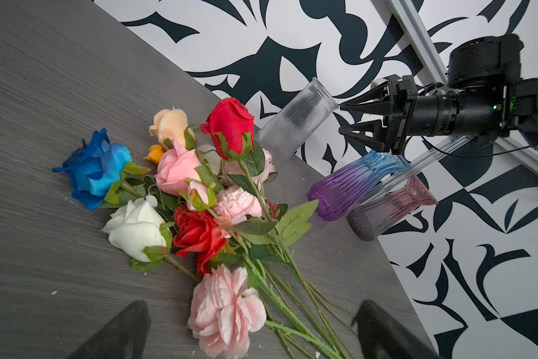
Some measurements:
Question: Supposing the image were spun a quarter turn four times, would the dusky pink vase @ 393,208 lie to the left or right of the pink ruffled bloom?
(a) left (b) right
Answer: (b)

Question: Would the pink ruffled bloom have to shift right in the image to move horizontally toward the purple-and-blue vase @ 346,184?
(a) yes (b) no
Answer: (a)

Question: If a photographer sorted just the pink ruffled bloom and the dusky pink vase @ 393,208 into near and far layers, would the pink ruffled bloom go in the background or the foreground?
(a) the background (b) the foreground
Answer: (b)

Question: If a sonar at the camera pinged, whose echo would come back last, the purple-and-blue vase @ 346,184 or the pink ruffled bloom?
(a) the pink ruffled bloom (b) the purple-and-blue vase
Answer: (b)

